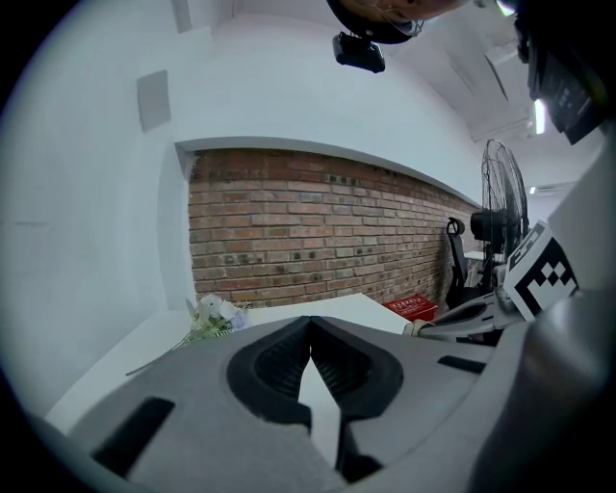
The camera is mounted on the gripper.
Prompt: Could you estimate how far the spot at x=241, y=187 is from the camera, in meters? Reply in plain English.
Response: In this image, the depth of the spot at x=241, y=187 is roughly 0.628 m.

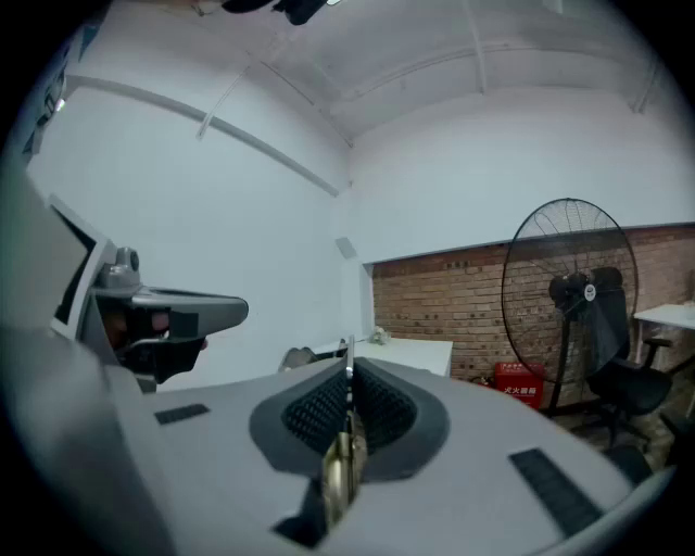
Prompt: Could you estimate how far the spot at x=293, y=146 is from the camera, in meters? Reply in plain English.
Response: In this image, the depth of the spot at x=293, y=146 is roughly 1.121 m.

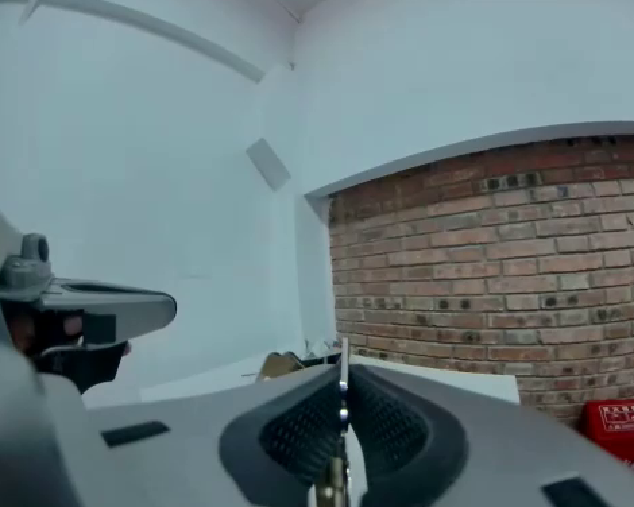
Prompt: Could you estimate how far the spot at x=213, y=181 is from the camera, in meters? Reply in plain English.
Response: In this image, the depth of the spot at x=213, y=181 is roughly 0.790 m.

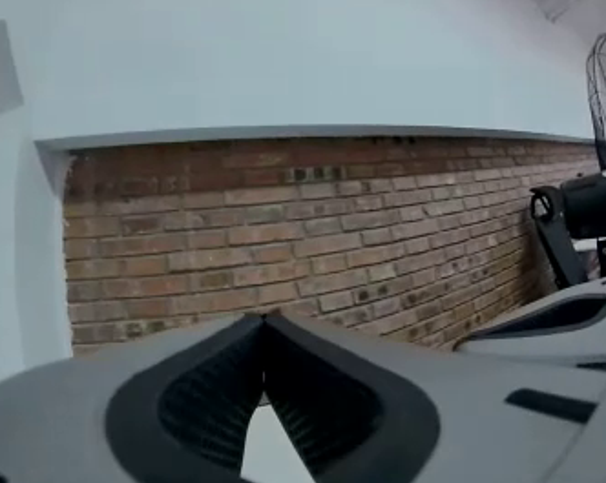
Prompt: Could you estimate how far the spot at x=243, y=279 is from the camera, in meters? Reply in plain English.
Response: In this image, the depth of the spot at x=243, y=279 is roughly 0.791 m.

